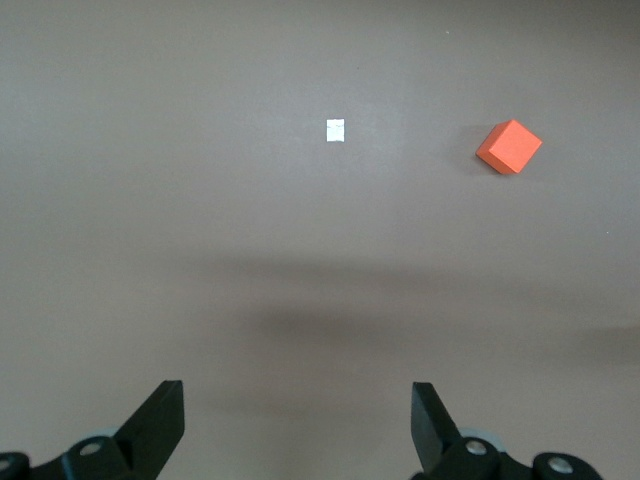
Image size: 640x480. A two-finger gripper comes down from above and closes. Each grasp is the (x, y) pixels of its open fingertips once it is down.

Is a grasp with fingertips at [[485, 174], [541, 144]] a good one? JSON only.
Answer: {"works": true}

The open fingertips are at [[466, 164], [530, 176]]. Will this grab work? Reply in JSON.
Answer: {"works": false, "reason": "slips"}

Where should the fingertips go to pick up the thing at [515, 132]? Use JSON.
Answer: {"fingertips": [[473, 141], [536, 156]]}

